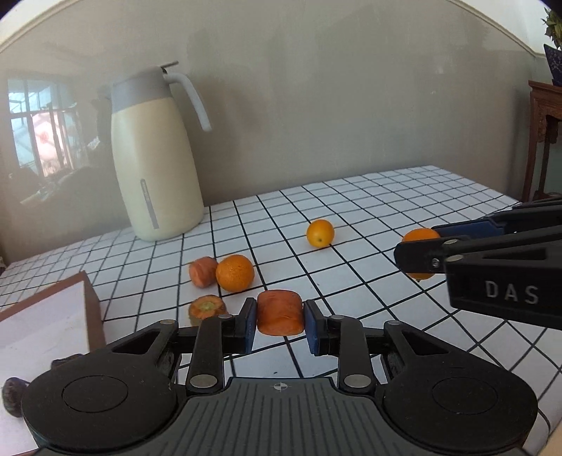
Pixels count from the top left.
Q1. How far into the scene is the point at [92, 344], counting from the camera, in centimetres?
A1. About 15.9cm.

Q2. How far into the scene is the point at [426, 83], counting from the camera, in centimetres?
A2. About 51.6cm.

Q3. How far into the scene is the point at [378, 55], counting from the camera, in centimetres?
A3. About 46.2cm.

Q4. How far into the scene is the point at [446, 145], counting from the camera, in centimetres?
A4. About 61.4cm.

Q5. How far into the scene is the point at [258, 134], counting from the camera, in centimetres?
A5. About 48.9cm.

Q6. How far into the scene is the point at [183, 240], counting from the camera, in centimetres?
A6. About 38.2cm.

